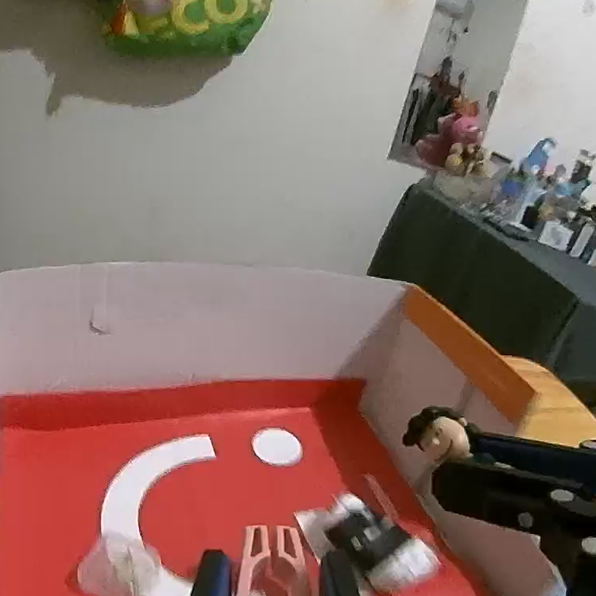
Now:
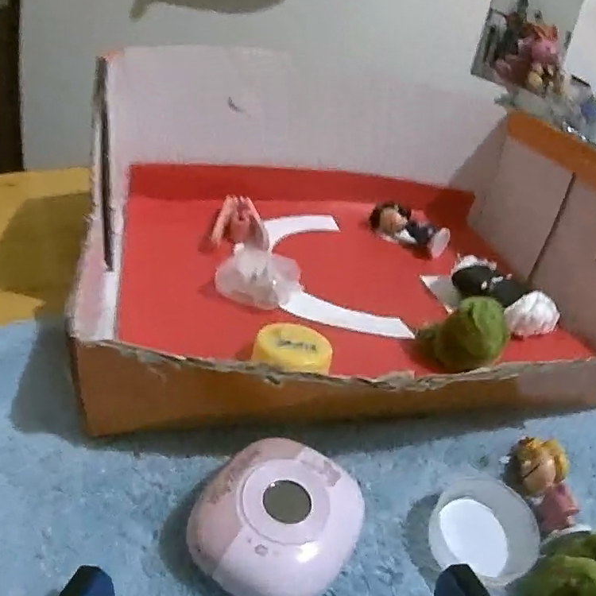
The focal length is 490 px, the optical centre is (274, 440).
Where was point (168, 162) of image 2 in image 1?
[35, 392]
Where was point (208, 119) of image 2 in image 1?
[70, 345]
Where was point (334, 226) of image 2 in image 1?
[209, 452]
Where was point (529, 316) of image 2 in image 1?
[403, 573]
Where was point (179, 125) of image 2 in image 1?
[41, 354]
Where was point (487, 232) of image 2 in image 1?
[378, 424]
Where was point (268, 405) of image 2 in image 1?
out of view
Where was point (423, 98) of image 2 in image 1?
[308, 290]
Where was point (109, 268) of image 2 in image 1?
out of view
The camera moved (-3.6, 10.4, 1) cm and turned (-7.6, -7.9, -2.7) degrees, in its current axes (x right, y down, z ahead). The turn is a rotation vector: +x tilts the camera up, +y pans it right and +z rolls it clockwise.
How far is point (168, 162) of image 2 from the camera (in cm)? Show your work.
Match in image 1: (35, 392)
Lens distortion: too large to triangulate
Estimated depth ≈ 26.8 cm
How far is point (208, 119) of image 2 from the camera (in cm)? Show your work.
Match in image 1: (70, 345)
Lens distortion: too large to triangulate
Estimated depth ≈ 25.3 cm
